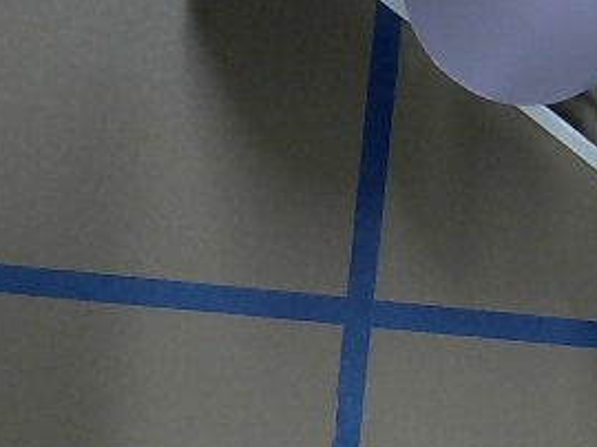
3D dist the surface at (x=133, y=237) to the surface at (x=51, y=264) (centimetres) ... 3
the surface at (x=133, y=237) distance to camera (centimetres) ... 36
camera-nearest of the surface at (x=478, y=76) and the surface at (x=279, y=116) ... surface at (x=478, y=76)
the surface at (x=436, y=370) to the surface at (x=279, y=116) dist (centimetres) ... 11
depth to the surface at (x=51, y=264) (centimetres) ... 36
